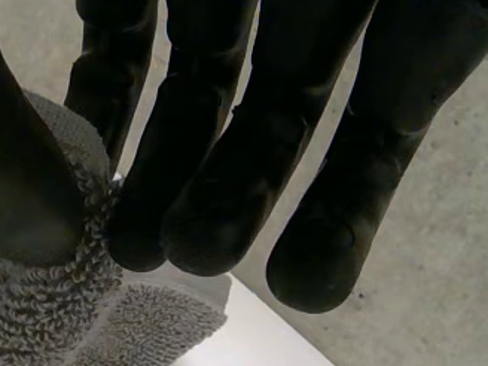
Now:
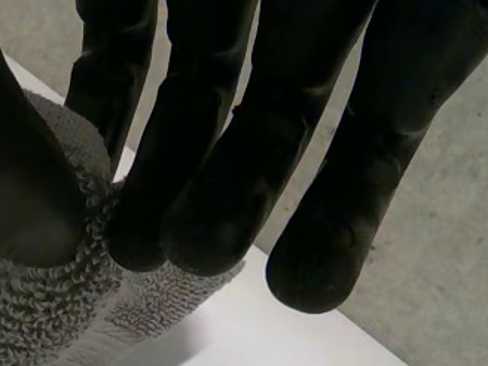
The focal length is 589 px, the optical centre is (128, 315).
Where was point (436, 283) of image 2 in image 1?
[421, 335]
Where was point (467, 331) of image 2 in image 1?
out of view
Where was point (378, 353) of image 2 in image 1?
out of view
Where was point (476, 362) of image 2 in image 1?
out of view
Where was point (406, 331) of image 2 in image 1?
out of view
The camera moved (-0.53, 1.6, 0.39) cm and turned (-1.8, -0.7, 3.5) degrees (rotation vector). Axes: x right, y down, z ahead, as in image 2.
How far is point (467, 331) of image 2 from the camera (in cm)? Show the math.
Same point in image 1: out of view, so can't triangulate
Depth by eye ≈ 61.2 cm
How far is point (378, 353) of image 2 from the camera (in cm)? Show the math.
Same point in image 1: out of view, so can't triangulate
Depth by eye ≈ 60.6 cm
